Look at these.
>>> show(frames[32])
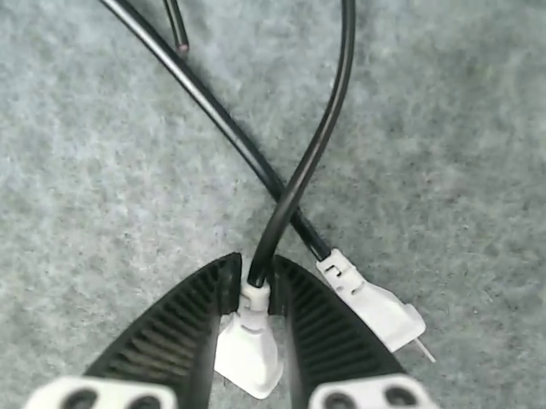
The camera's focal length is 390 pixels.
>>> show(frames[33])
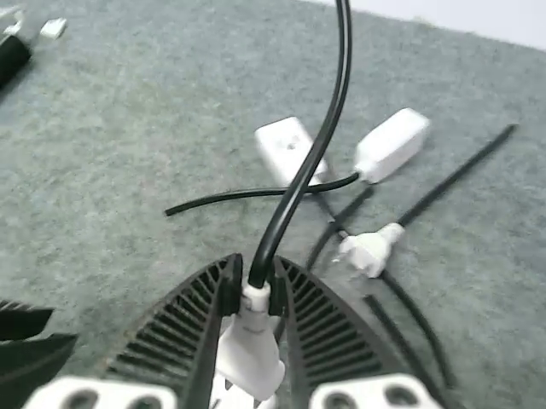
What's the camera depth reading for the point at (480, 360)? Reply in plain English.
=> The estimated depth of the point at (480, 360) from the camera is 19.4 cm.
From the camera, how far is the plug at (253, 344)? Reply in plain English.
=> The plug at (253, 344) has a depth from the camera of 13.1 cm.
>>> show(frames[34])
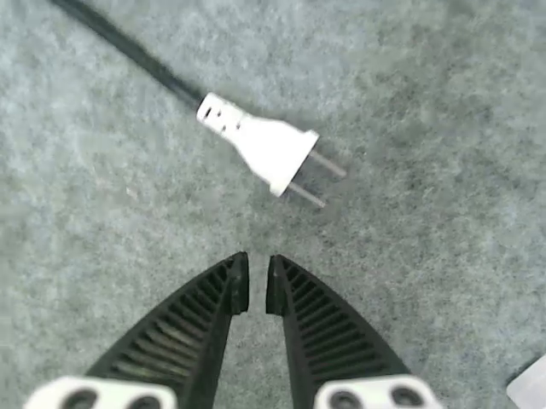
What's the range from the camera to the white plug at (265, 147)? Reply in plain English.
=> The range from the camera to the white plug at (265, 147) is 12.7 cm.
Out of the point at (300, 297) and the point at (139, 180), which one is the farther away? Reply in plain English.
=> Of the two, the point at (300, 297) and the point at (139, 180), the farther is the point at (139, 180).
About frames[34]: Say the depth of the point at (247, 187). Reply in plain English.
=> The camera depth at the point at (247, 187) is 14.0 cm.
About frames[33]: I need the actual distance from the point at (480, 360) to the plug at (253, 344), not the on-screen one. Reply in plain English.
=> A straight line from the point at (480, 360) to the plug at (253, 344) would be 13.1 cm long.
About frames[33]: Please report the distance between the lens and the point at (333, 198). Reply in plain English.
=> The photo places the point at (333, 198) at a depth of 27.6 cm.
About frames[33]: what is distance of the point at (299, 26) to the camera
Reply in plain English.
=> Relative to the camera, the point at (299, 26) sits at a depth of 43.9 cm.
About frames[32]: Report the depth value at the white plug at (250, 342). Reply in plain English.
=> The distance between the lens and the white plug at (250, 342) is 12.9 cm.
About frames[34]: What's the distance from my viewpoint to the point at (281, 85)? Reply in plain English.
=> The range from the camera to the point at (281, 85) is 13.6 cm.
